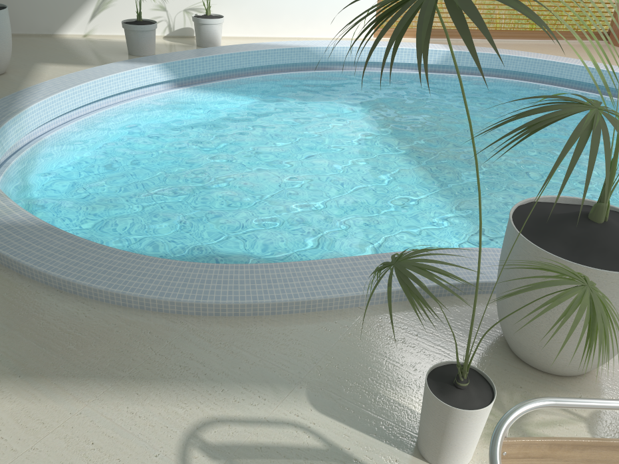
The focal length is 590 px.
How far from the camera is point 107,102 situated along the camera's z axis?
20.5 feet

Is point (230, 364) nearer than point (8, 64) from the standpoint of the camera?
Yes

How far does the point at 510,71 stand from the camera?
8.26 metres

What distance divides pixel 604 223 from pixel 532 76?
6437 millimetres

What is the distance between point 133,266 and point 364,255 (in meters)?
1.24

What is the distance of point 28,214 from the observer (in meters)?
3.44

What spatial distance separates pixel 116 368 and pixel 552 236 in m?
1.90

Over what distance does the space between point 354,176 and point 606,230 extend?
2819mm

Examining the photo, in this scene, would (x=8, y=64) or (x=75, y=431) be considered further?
(x=8, y=64)

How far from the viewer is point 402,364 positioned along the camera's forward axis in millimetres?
2638

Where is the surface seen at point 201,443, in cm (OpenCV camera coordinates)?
(-40, 79, 219)

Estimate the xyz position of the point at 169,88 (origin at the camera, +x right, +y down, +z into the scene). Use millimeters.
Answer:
(-1643, -1680, 6904)

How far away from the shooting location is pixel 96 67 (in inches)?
247

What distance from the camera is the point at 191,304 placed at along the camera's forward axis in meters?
2.82

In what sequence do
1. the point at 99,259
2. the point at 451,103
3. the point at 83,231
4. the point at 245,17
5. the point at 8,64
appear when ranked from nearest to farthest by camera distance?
the point at 99,259 < the point at 83,231 < the point at 8,64 < the point at 451,103 < the point at 245,17

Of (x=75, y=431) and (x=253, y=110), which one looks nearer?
(x=75, y=431)

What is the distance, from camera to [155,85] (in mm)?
6745

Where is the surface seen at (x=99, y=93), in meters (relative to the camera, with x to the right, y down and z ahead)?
(-2.13, -1.40, 5.97)

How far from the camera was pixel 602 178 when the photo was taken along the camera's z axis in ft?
17.5

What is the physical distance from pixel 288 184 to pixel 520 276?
265 cm

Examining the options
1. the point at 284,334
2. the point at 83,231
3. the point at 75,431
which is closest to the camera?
the point at 75,431

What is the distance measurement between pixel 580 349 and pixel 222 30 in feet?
23.1

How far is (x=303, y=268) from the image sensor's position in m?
3.12
